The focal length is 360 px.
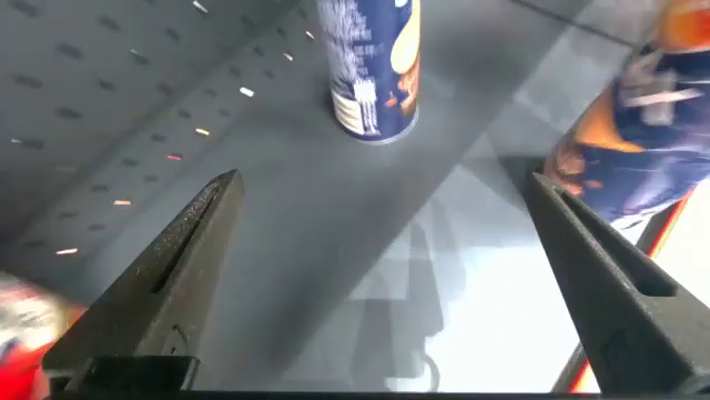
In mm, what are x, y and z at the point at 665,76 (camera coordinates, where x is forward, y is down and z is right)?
(124, -44, 107)

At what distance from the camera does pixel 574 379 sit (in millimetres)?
197

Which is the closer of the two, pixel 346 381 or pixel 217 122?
pixel 346 381

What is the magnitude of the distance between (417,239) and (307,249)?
73 mm

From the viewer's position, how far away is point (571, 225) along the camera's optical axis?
0.098 meters

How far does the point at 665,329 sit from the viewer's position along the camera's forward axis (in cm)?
6.9

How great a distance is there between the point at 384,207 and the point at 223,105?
0.153m

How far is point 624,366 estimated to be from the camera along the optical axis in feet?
0.257

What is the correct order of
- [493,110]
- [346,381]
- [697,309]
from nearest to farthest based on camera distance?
[697,309] < [346,381] < [493,110]

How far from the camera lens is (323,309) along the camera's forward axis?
0.225 m

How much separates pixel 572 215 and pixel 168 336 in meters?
0.106

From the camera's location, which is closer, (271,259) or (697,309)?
(697,309)

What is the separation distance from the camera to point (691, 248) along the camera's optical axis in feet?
0.728

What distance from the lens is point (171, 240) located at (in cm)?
9.1

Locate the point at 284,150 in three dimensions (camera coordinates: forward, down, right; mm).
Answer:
(278, -41, -53)

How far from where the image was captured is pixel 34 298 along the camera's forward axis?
0.193 meters

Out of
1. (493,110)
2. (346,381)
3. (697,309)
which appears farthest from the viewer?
(493,110)

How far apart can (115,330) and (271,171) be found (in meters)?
0.209

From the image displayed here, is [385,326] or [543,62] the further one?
[543,62]

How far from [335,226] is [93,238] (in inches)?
7.01

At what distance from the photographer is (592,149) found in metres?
0.169

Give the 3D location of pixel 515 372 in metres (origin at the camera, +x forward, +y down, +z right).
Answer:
(0.201, 0.095, 0.090)

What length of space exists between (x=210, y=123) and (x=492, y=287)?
0.783 feet
